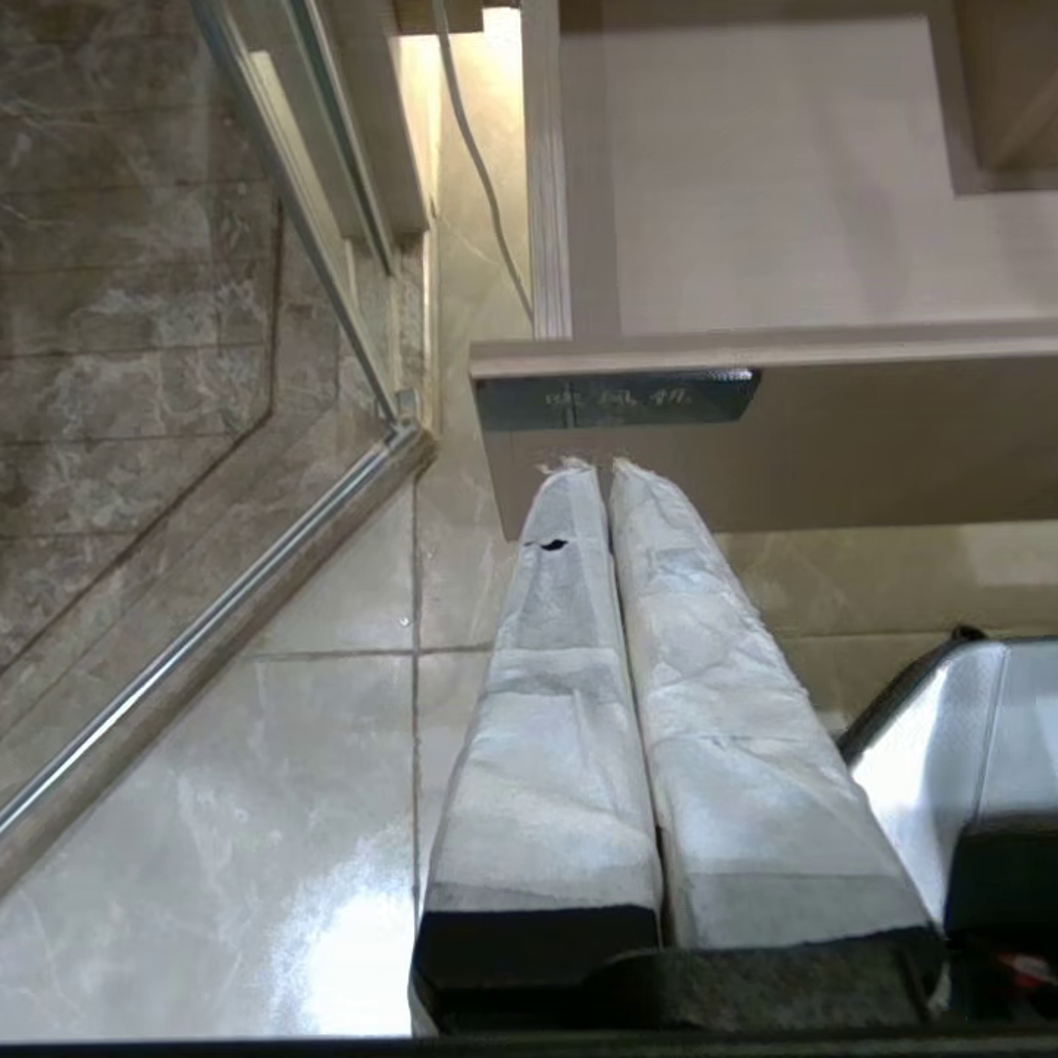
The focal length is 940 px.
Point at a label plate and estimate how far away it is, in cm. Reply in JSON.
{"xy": [617, 398], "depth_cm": 32.1}
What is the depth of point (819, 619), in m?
0.72
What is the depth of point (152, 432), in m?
0.74
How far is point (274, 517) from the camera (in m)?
0.70
